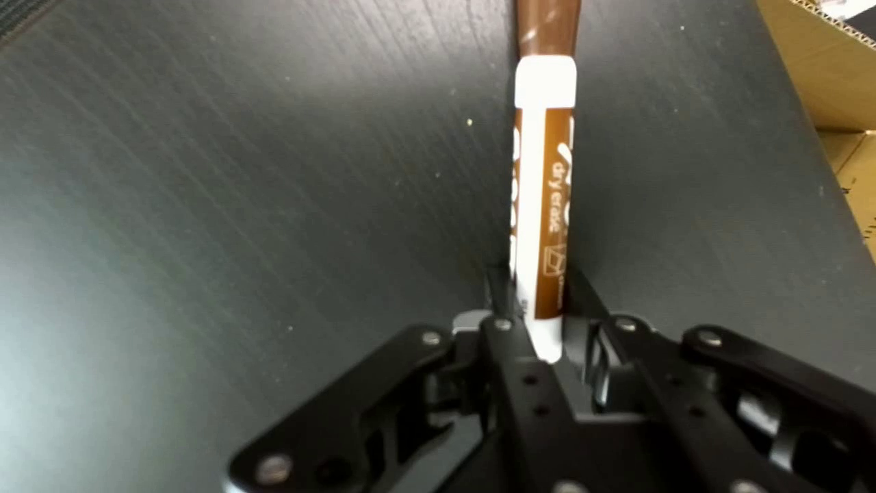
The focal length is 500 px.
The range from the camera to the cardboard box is 41.8 centimetres.
